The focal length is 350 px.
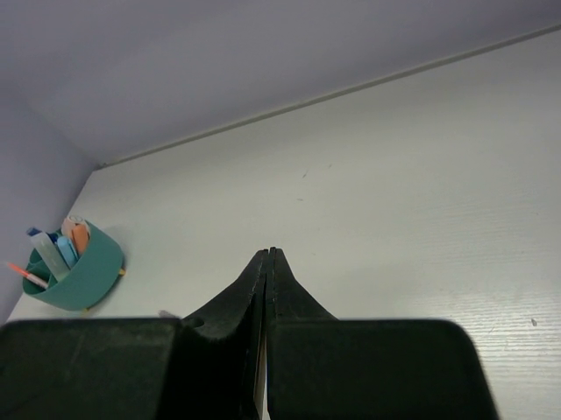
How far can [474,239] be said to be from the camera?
39.1 centimetres

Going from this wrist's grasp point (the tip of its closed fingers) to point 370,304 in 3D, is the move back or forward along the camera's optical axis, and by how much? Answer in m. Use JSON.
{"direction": "forward", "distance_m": 0.249}

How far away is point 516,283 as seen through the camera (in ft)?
1.137

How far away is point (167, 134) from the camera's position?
0.855 m

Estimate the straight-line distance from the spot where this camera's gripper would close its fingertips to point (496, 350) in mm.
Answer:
290

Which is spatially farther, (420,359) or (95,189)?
(95,189)

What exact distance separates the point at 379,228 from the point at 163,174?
510 mm

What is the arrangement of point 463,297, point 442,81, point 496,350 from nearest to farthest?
point 496,350, point 463,297, point 442,81

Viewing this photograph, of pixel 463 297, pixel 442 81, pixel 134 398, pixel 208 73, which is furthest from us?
pixel 208 73

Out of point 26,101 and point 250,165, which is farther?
point 26,101

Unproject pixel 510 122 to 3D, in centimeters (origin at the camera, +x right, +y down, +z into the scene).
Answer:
(30.8, -12.2, 46.3)

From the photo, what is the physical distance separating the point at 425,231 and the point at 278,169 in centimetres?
27.8

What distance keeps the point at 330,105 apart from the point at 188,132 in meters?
0.370

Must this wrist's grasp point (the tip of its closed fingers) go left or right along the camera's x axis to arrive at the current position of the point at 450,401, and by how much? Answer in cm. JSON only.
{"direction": "right", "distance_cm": 1.9}

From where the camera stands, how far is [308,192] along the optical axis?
54.5 cm

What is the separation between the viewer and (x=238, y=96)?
74.2cm

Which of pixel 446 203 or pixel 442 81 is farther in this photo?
pixel 442 81

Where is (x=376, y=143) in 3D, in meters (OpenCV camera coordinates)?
(0.148, -0.108, 0.545)

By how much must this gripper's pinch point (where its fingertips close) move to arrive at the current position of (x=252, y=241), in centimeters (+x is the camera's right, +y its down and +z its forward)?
(-4.1, 2.6, 38.3)

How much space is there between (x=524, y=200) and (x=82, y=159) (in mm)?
1000

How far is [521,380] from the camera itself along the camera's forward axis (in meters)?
0.301

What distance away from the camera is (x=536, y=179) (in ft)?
1.316

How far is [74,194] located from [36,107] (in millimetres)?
226

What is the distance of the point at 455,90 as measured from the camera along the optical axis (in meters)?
0.541

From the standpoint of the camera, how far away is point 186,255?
0.577 metres

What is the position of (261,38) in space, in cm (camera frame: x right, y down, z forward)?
(-3.8, -32.1, 63.7)

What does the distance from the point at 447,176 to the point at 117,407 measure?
48.9 cm
